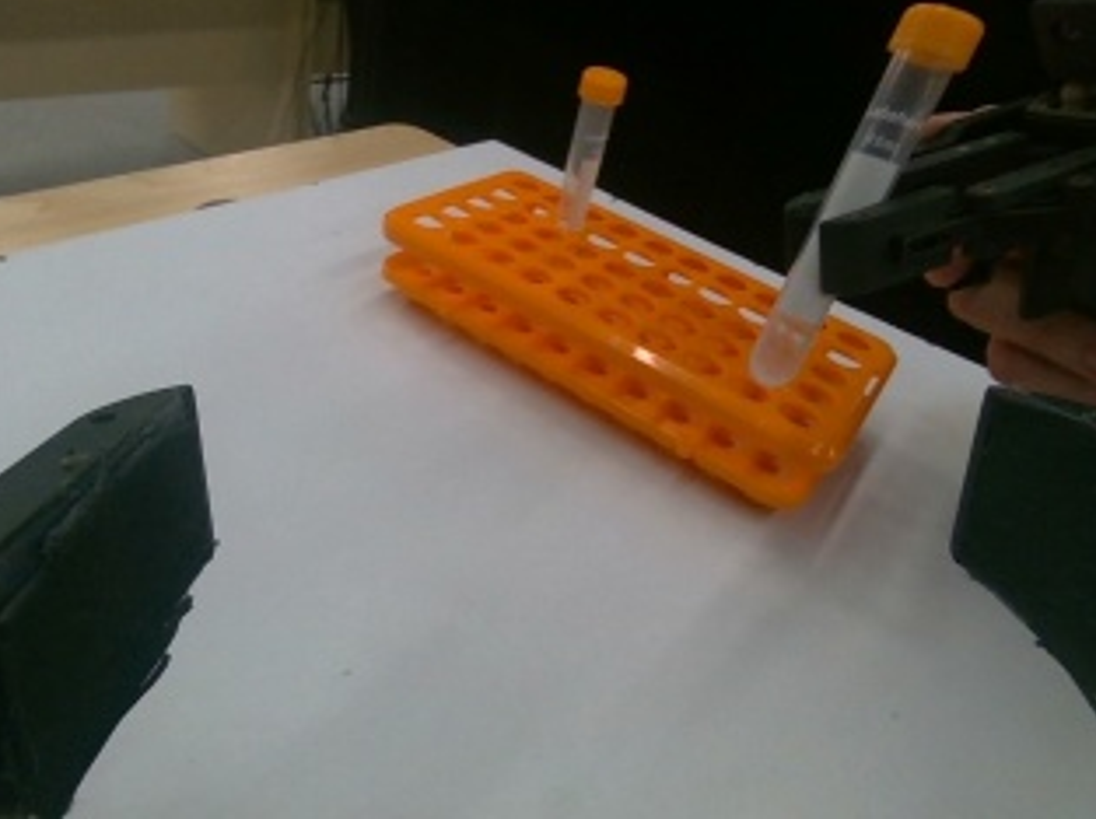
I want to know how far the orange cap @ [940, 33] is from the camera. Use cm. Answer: 20.5 centimetres
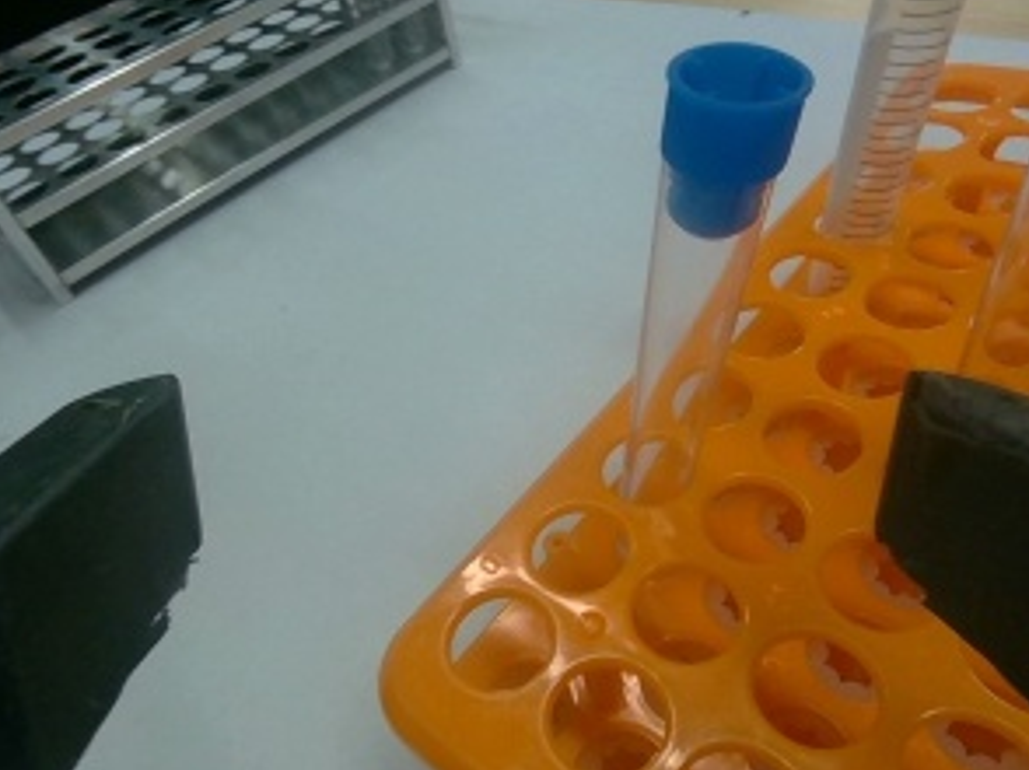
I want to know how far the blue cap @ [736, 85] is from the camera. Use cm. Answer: 9.1 centimetres
